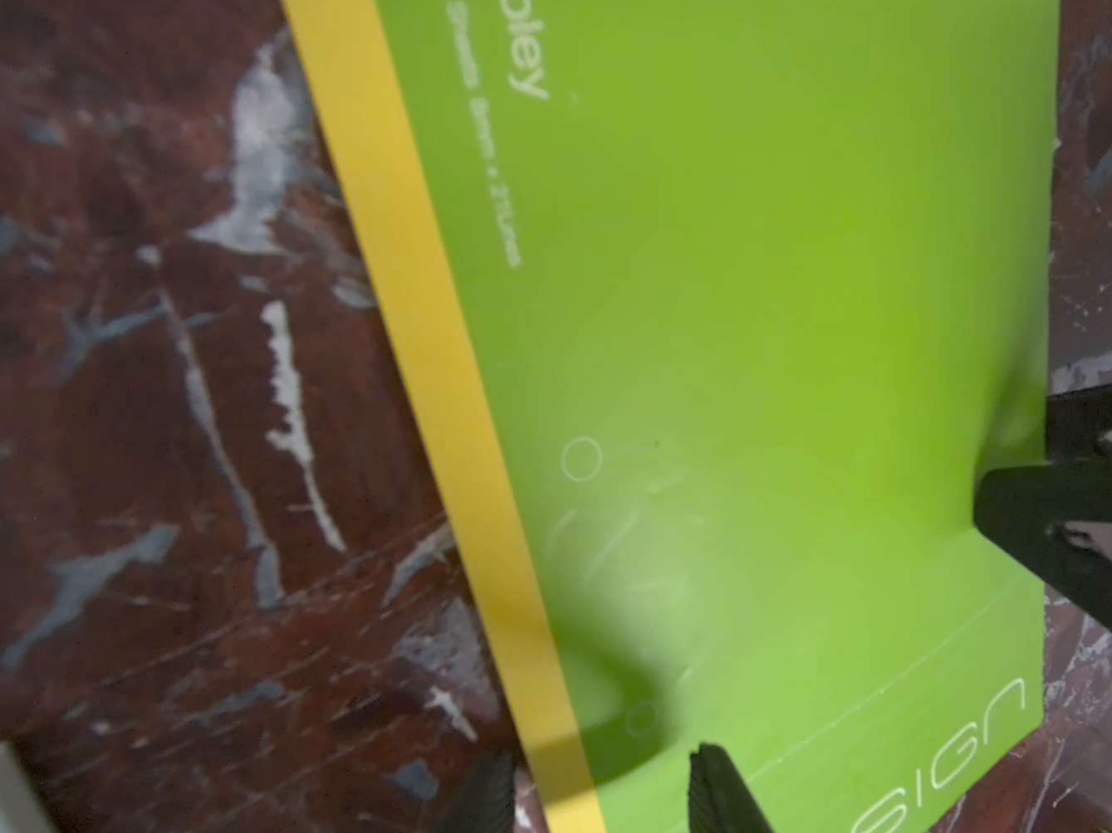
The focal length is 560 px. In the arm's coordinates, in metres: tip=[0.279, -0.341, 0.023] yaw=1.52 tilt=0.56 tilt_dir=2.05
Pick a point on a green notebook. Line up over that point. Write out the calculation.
Green notebook: pixel (696, 187)
Where the gripper would land: (590, 760)
Error right in the image ≈ 0.018 m
Error up in the image ≈ 0.090 m
Image right, in the arm's axes = (cos(yaw), sin(yaw)) = (cos(1.52), sin(1.52)) = (0.051, 0.999)
Image up, in the arm's axes = (-sin(yaw), cos(yaw)) = (-0.999, 0.051)
Move = error right × image right + error up × image up = 0.018 × (0.051, 0.999) + 0.090 × (-0.999, 0.051) = (-0.089, 0.023) m
Goal = tip + move = (0.279, -0.341) + (-0.089, 0.023) = (0.190, -0.318) m
Distance to move = √((-0.089)² + 0.023²) = 0.092 m
Lined up before the move (within 0.02 m)? 0.092 ≥ 0.02, so no
